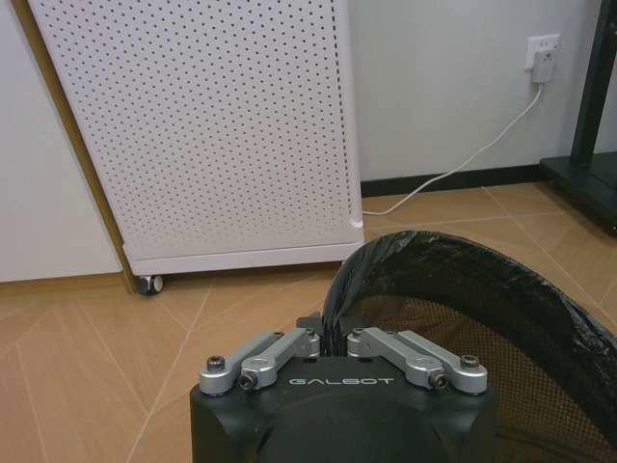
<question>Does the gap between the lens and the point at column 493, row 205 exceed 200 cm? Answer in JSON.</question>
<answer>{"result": false}</answer>
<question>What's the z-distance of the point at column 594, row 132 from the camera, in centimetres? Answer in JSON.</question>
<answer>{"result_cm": 104.2}</answer>
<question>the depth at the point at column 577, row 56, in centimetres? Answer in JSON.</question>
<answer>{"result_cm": 106.4}</answer>
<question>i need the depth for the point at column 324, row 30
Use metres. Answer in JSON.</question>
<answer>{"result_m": 0.638}</answer>
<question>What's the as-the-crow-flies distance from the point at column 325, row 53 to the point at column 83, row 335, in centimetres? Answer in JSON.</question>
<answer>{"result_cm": 76.1}</answer>
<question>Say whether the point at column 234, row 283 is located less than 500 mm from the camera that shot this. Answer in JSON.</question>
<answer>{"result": false}</answer>
